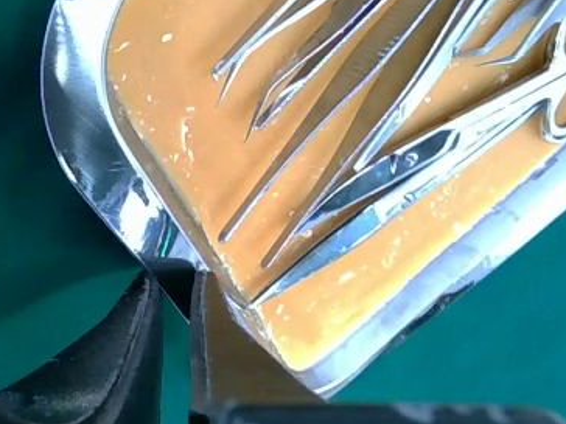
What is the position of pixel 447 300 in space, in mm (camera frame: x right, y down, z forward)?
(63, 34, 248)

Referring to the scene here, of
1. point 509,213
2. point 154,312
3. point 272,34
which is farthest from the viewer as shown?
point 509,213

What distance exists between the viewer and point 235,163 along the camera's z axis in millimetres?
152

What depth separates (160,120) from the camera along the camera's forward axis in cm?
13.3

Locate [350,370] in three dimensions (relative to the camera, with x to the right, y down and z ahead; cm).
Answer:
(2.4, 5.8, 22.7)

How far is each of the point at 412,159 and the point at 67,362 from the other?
13.5cm

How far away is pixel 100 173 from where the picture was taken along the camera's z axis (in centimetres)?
12.5

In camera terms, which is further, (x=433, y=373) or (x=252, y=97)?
(x=433, y=373)

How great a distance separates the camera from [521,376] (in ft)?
1.141

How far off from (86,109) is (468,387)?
10.22 inches

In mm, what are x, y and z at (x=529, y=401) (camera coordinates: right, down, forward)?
(140, 109, 370)

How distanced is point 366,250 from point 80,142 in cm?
10.9

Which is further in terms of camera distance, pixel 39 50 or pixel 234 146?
pixel 234 146

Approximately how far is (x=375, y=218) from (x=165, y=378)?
9.8 cm

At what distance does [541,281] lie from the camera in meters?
0.309

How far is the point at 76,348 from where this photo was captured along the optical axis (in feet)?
0.298

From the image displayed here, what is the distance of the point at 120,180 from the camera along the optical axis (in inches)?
5.06

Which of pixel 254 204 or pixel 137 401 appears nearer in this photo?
pixel 137 401

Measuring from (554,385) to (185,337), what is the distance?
0.346 metres

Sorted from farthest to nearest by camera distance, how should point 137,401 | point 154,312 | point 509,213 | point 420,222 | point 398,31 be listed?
point 509,213, point 420,222, point 398,31, point 154,312, point 137,401

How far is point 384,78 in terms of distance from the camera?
17.2 centimetres

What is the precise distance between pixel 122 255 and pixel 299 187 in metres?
0.051

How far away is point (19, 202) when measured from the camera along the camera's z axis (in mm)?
132
